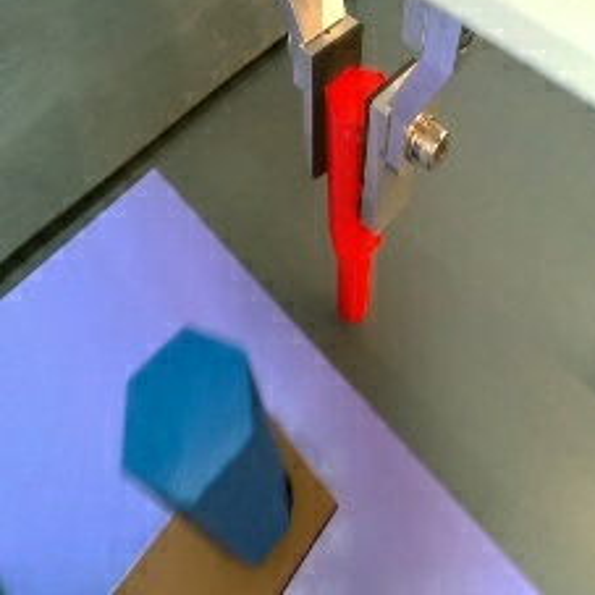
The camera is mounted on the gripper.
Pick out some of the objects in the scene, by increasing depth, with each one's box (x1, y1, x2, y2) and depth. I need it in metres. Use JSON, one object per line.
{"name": "blue hexagonal block", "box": [123, 330, 291, 564], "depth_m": 0.062}
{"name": "brown board", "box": [115, 427, 336, 595], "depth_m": 0.105}
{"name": "purple sheet", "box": [0, 173, 535, 595], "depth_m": 0.147}
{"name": "black metal part", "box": [312, 24, 364, 178], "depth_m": 0.149}

